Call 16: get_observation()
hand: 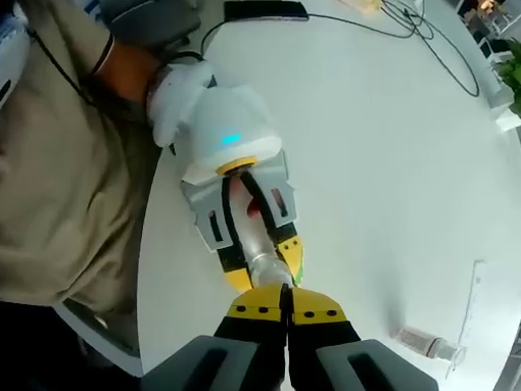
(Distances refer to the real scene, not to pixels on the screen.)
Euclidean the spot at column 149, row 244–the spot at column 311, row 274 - 0.185m.
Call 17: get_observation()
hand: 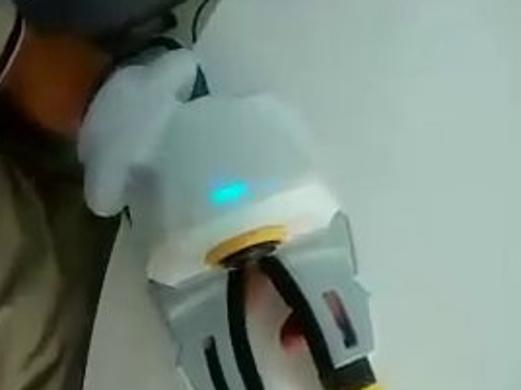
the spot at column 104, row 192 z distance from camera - 0.130m.
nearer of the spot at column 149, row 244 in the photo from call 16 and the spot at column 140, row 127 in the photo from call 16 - The spot at column 149, row 244 in the photo from call 16.
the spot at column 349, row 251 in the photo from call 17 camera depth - 0.179m.
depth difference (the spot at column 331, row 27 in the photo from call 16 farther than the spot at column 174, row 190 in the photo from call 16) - 0.082m.
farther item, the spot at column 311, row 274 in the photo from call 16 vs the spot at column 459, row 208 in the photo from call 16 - The spot at column 459, row 208 in the photo from call 16.
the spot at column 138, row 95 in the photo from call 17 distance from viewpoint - 0.132m.
